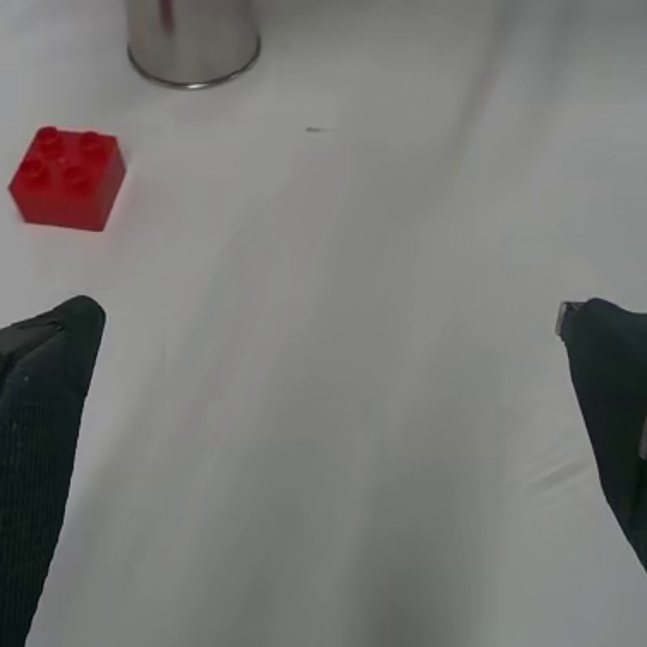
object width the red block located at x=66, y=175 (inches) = 1.5
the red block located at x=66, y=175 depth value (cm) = 24.1
